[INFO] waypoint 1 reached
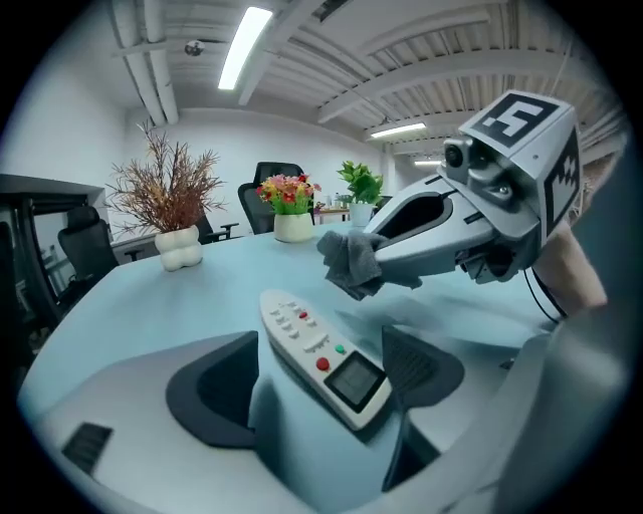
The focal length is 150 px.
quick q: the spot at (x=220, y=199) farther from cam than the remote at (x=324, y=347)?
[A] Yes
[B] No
A
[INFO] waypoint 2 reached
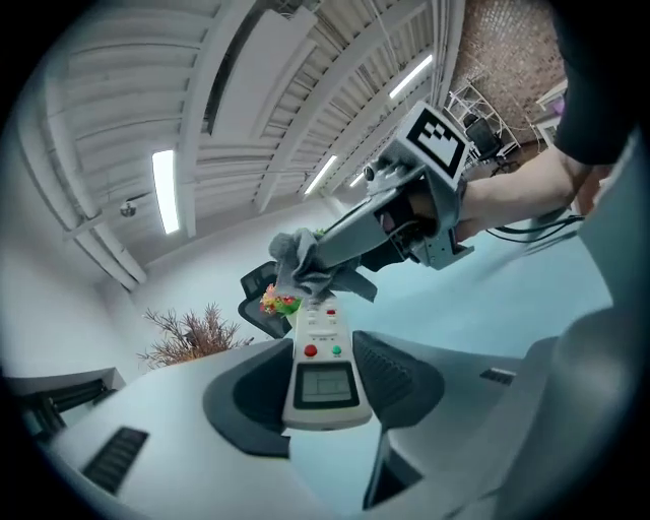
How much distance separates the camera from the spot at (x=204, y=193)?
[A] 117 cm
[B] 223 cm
B
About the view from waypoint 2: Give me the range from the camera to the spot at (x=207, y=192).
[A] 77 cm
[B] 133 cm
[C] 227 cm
C
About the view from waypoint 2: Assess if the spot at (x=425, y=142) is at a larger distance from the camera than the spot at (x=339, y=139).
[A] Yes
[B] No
B
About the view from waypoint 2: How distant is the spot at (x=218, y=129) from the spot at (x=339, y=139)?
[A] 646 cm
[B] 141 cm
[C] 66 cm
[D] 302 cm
D
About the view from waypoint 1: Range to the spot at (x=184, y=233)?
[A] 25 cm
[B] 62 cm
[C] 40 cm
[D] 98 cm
A
